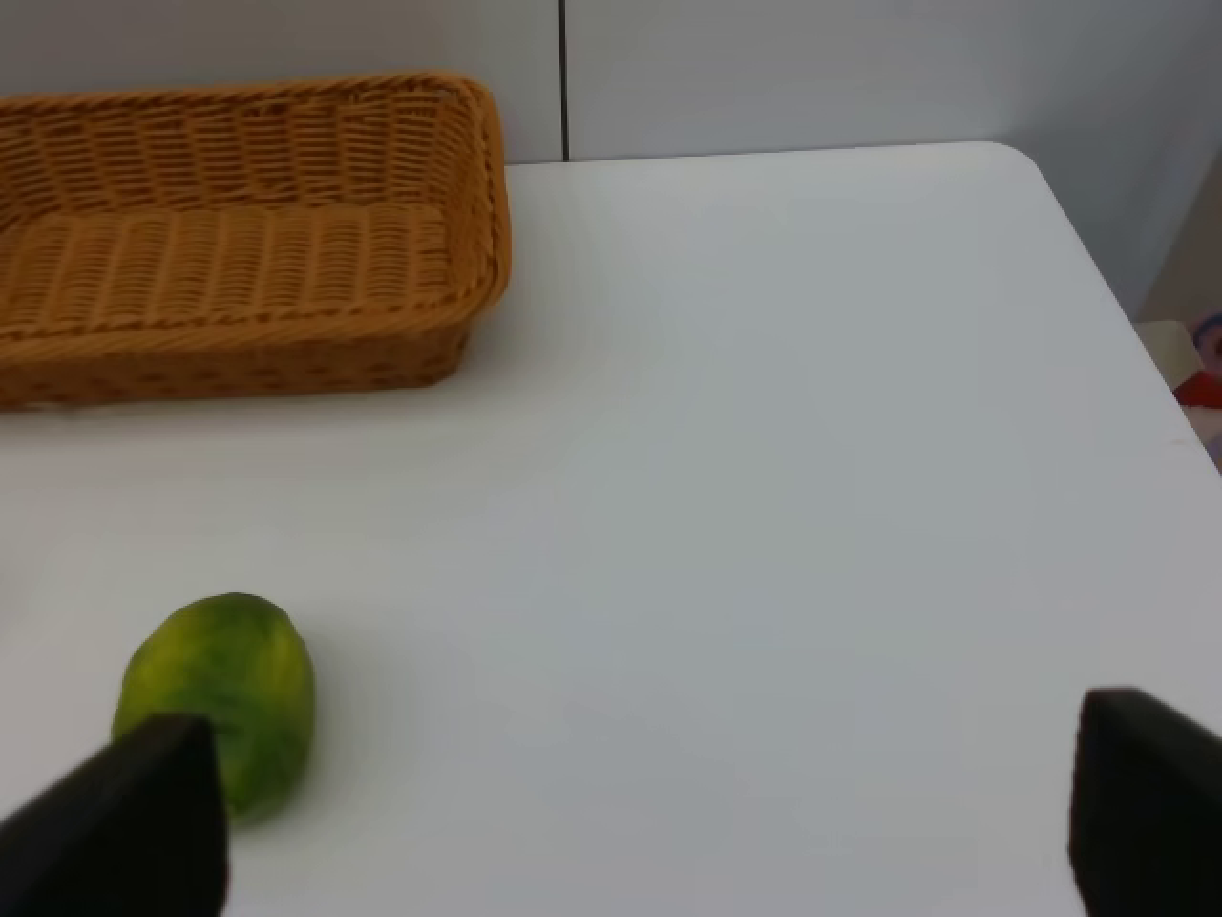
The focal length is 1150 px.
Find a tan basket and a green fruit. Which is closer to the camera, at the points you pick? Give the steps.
Tan basket: at (281, 237), depth ≈ 60.4 cm
Green fruit: at (226, 660), depth ≈ 37.6 cm
Compare the depths: 37.6 < 60.4
Closer to the camera: green fruit
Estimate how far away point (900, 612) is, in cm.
45.4
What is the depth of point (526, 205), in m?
0.651
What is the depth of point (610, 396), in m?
0.541
